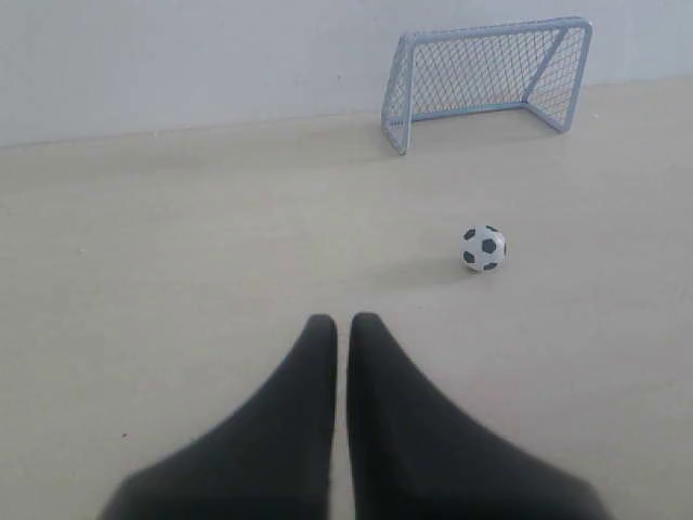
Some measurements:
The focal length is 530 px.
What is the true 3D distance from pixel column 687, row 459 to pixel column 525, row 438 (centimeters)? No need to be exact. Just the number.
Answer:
8
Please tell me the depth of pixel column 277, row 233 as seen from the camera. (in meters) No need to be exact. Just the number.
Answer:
0.47
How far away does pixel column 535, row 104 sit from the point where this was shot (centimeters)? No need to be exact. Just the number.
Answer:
69
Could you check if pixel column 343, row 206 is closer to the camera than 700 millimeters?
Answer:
Yep.
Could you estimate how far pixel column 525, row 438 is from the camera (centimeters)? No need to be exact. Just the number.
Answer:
30
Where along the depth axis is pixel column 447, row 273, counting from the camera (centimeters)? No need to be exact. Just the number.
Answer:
42
